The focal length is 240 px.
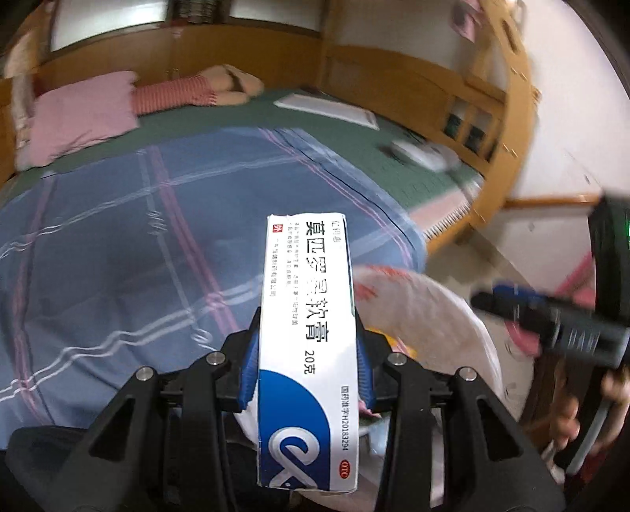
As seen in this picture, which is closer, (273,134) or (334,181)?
(334,181)

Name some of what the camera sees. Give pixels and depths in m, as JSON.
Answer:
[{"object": "bin", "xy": [429, 307], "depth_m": 0.288}]

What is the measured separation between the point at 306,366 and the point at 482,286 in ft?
4.00

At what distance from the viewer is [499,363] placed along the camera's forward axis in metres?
0.19

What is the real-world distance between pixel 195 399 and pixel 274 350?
4.1cm

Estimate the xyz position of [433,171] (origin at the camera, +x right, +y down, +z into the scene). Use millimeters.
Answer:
(458, -292, 741)

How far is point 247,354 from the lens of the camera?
8.3 centimetres

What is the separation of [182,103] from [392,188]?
3.271 ft

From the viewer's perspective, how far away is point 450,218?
22.35 inches

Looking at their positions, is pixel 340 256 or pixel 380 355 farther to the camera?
pixel 340 256

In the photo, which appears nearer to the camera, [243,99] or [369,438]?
[369,438]

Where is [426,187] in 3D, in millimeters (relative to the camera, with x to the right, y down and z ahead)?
(362, -199, 638)

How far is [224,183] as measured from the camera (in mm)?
455

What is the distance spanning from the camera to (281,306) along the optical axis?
102 millimetres

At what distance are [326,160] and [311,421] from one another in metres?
0.61

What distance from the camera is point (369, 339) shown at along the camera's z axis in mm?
91

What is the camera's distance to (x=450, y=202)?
0.62 m

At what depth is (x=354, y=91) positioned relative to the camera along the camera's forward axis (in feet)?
4.35
